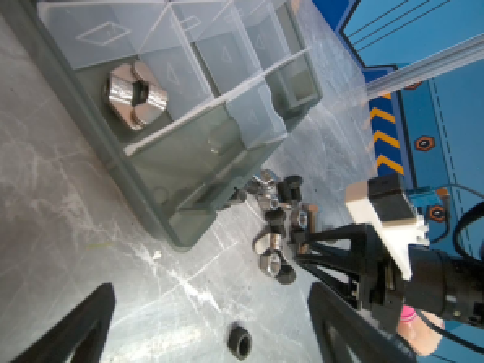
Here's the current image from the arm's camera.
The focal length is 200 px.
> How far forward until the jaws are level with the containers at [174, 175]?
roughly 10.1 centimeters
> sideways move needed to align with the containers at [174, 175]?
3.1 centimeters to the left
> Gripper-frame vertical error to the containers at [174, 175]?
0.8 centimeters up
